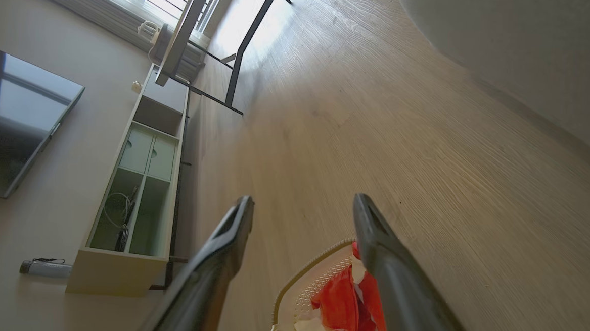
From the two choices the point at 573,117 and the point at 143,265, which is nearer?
the point at 573,117

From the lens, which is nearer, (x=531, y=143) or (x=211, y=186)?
(x=531, y=143)

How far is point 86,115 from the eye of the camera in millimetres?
1954

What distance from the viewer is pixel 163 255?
123.7cm

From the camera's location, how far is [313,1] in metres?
1.199

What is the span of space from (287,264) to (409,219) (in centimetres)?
40.9

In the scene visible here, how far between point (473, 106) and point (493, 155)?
0.360 ft

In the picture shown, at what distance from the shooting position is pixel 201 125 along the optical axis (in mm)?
2147

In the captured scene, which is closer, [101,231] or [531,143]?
[531,143]

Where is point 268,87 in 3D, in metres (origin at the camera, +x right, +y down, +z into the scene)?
(-0.137, -0.406, 1.292)

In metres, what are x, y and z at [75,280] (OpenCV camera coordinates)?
(-1.015, 0.535, 1.140)

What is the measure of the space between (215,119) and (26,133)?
115.1 cm

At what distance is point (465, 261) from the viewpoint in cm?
40.7

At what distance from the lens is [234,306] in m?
0.923

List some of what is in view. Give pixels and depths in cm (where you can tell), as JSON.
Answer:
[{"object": "dark television", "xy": [17, 121]}, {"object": "low open cabinet", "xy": [134, 202], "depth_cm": 137.3}]

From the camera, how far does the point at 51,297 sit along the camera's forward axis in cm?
114.6

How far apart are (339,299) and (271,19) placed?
5.517 feet

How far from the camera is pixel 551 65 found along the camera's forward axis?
0.200 metres
